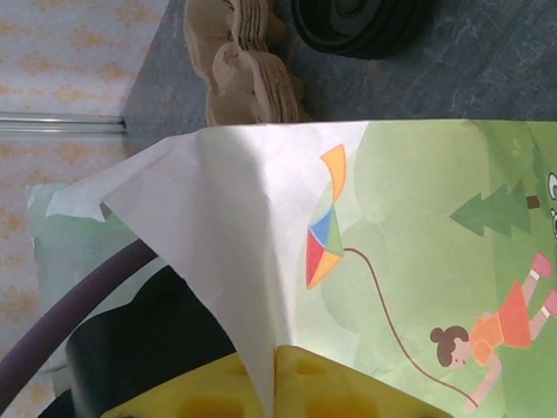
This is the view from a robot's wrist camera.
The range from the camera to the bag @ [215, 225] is 86 mm.
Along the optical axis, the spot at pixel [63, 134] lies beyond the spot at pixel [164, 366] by 768 mm.
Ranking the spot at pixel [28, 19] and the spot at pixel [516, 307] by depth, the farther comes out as the spot at pixel [28, 19].
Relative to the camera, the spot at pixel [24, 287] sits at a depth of 735 mm.
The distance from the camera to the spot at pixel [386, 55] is 338 mm.
